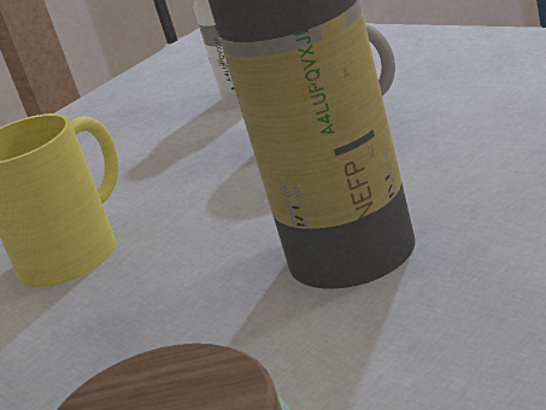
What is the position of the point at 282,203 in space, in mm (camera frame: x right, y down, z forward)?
(5, -1, 572)

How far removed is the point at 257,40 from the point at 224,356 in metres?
0.22

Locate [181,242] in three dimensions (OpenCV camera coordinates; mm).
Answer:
(-60, 25, 683)

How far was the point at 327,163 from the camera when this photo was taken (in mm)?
548

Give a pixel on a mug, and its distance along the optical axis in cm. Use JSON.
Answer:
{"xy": [46, 195], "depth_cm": 65.1}

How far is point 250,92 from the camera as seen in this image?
21.35 inches

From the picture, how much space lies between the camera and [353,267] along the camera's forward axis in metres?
0.58

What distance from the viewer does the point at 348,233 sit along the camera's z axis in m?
0.57

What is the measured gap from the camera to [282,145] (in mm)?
548

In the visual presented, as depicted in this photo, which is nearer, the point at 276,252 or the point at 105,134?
the point at 276,252

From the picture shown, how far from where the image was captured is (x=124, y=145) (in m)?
0.86

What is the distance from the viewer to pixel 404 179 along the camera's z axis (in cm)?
67.9

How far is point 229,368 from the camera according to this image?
33.8 centimetres

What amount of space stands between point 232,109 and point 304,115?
0.34 metres

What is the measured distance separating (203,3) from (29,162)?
0.25 metres

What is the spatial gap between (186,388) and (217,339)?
238 mm
